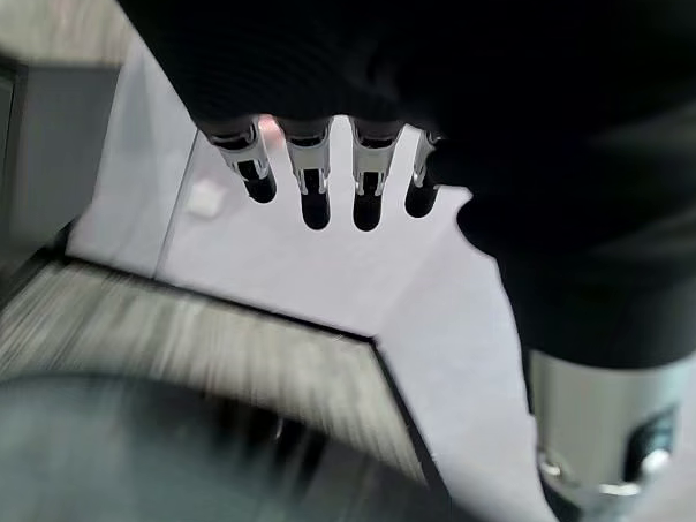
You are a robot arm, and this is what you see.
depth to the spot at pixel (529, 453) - 0.69 metres
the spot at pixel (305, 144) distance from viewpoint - 0.16 metres
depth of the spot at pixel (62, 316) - 0.78 metres
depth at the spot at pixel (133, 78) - 0.80 metres
